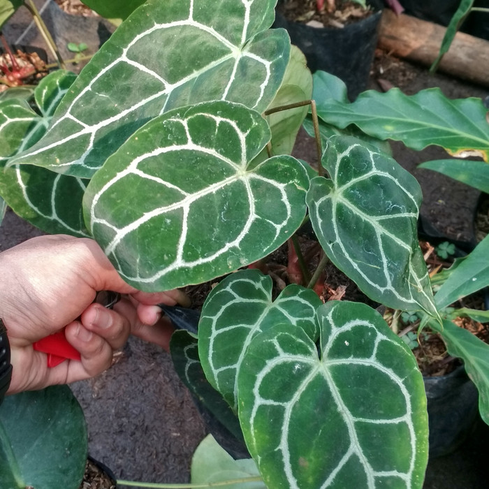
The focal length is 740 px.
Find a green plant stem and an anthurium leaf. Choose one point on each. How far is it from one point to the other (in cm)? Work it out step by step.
Green plant stem: at (187, 486), depth ~ 68.3 cm
Anthurium leaf: at (195, 198), depth ~ 50.6 cm
Gap across the image ~ 25.7 cm
Depth gap = 68.3 - 50.6 = 17.7 cm
Total distance = sqrt(gap across the image**2 + depth gap**2) = sqrt(25.7**2 + 17.7**2) = 31.2 cm
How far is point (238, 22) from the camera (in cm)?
55.0
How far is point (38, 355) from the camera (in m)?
0.660
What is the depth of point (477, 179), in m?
0.698
